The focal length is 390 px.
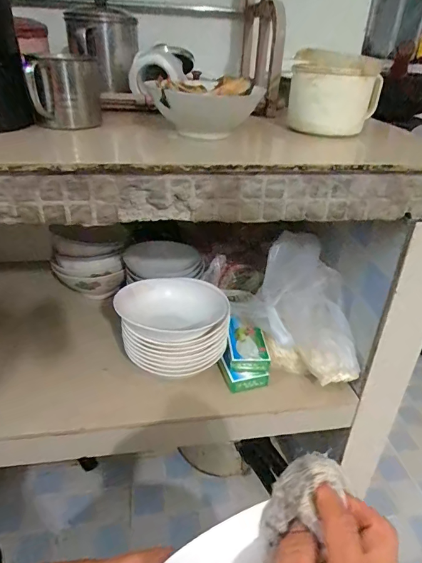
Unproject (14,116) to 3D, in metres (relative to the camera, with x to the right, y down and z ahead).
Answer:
(-0.244, -0.205, 0.485)

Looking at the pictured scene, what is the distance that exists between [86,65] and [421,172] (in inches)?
17.37

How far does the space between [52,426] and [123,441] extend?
0.351ft

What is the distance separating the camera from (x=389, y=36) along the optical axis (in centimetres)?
147.3

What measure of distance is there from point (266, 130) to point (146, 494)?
81.6cm

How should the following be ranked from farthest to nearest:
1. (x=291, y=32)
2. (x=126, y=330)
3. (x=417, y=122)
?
(x=417, y=122), (x=291, y=32), (x=126, y=330)

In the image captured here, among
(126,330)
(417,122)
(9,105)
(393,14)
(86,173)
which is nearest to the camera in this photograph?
(86,173)

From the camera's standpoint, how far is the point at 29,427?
1.884 feet

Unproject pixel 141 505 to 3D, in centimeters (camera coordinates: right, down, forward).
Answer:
(-15.6, 49.8, 87.1)

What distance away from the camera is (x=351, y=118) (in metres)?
0.541

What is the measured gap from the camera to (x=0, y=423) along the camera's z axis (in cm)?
57.5

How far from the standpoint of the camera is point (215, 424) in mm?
615

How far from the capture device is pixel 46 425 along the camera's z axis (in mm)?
579

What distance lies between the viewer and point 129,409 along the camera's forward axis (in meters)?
0.602

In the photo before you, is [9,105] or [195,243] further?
[195,243]

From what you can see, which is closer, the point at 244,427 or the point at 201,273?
the point at 244,427

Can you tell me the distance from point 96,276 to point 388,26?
1.463m

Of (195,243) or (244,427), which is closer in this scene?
(244,427)

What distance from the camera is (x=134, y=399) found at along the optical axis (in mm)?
616

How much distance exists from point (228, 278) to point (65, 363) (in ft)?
1.115

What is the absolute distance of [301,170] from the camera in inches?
17.14

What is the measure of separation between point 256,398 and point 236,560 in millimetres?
370

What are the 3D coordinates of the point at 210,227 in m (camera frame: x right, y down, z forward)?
(-0.002, -0.110, 0.805)
